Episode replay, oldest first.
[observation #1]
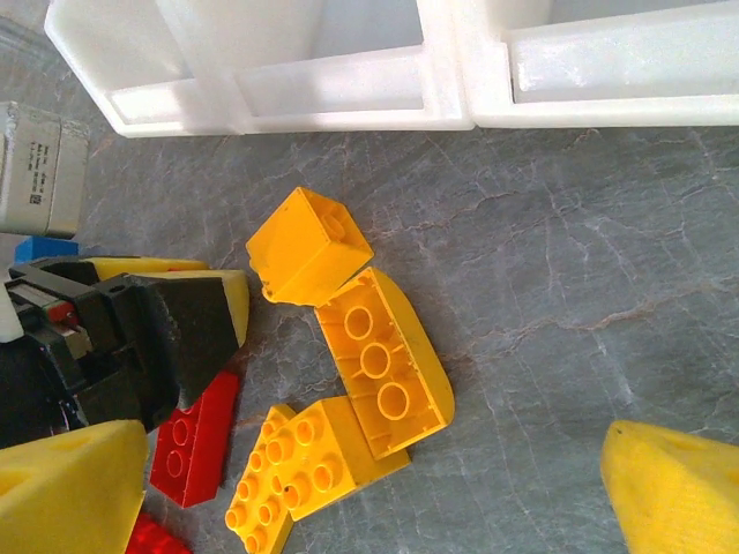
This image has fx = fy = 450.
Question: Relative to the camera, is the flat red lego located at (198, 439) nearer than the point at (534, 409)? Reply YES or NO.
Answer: NO

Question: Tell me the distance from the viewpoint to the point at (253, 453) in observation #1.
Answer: 20.6 centimetres

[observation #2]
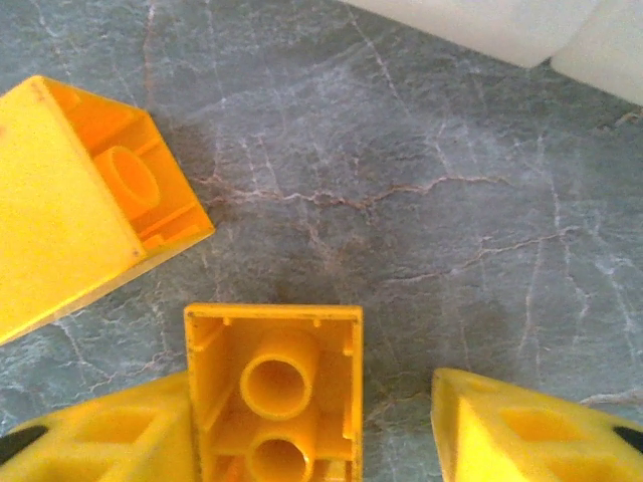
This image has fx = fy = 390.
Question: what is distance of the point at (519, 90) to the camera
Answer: 8.2 centimetres

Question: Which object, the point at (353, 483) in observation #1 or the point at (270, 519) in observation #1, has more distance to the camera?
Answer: the point at (270, 519) in observation #1

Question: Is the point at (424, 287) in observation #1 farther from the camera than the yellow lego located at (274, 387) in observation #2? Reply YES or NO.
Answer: YES

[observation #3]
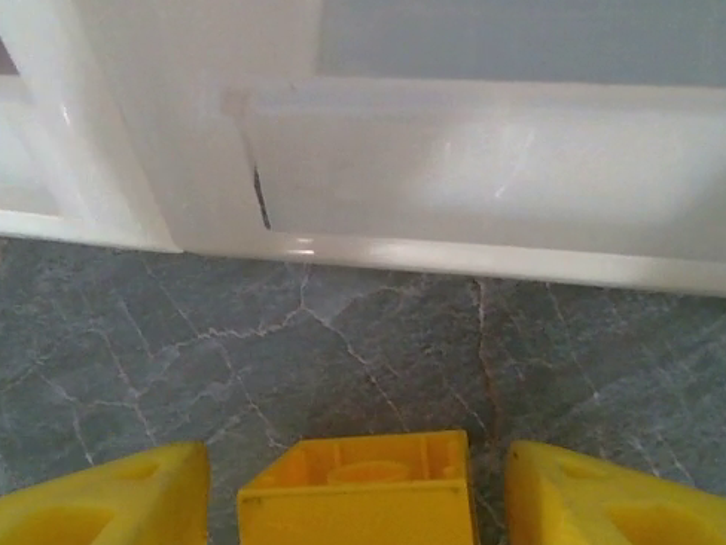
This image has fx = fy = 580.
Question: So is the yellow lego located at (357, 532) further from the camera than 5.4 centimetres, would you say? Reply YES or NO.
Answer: YES

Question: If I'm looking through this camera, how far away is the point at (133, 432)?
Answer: 11.8 centimetres

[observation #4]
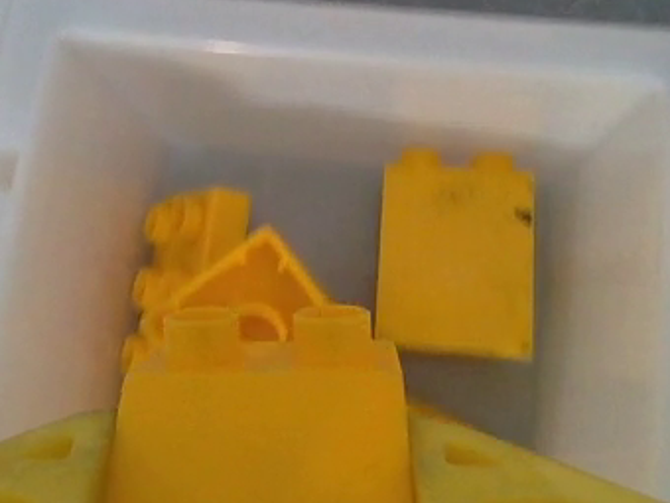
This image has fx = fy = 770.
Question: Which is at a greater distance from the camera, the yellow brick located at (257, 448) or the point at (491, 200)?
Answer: the point at (491, 200)

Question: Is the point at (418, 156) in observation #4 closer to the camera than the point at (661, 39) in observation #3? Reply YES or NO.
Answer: NO

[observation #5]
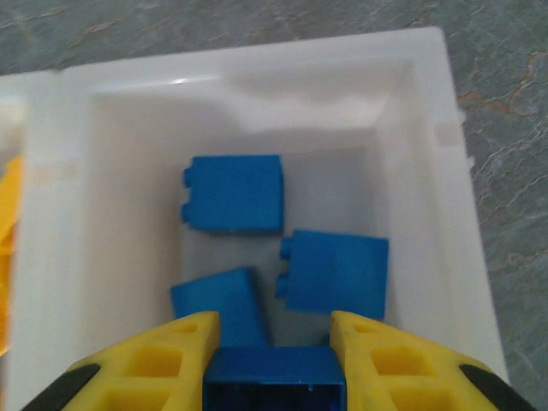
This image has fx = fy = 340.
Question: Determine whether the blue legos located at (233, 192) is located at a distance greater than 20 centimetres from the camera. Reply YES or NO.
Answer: NO

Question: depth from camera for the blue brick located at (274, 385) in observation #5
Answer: 7.0 centimetres

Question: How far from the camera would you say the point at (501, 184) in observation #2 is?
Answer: 8.5 centimetres

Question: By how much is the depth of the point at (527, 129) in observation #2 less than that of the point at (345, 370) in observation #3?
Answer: 2.8 centimetres

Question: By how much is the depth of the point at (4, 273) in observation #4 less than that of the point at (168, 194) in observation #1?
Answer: 17.6 centimetres

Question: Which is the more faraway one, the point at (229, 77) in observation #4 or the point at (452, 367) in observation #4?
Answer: the point at (452, 367) in observation #4

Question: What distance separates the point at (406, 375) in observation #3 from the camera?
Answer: 10.9 centimetres

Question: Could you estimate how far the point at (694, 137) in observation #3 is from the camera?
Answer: 6.0 centimetres

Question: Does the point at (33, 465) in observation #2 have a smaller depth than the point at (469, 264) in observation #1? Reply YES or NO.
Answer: YES

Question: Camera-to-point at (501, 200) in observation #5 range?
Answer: 16.5 centimetres

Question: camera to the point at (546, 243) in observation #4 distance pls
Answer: 19.1 centimetres

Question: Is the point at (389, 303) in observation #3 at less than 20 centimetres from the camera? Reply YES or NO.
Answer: YES

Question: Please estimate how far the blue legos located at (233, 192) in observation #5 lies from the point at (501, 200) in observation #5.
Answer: 13.2 centimetres

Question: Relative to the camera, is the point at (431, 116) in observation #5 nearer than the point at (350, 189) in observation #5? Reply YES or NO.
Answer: YES

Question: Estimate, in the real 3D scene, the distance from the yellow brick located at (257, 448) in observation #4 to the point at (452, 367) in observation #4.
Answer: 11.6 centimetres

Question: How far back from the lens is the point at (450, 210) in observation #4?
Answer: 16.4 centimetres

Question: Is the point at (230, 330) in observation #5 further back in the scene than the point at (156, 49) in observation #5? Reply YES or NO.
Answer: NO

